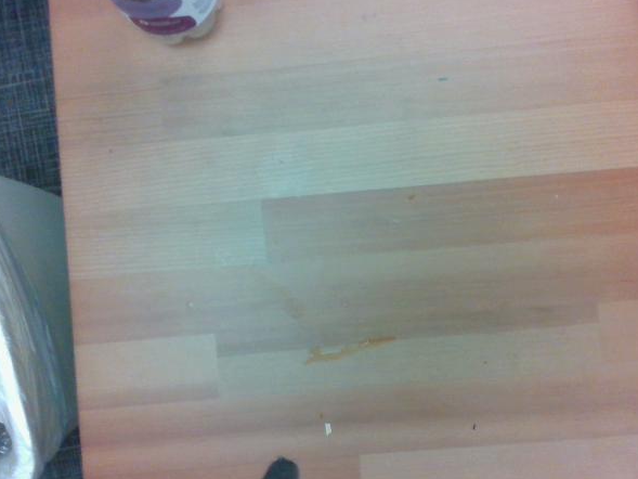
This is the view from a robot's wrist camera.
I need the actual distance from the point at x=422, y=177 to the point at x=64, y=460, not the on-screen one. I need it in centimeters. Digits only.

78.7

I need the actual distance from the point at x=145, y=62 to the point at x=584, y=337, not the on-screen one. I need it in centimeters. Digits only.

34.5

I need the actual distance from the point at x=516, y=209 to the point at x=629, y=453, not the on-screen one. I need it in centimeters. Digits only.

17.7

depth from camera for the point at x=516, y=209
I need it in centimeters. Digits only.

43.7

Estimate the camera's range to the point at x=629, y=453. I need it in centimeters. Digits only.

43.5

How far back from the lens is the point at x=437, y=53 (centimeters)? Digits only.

43.6

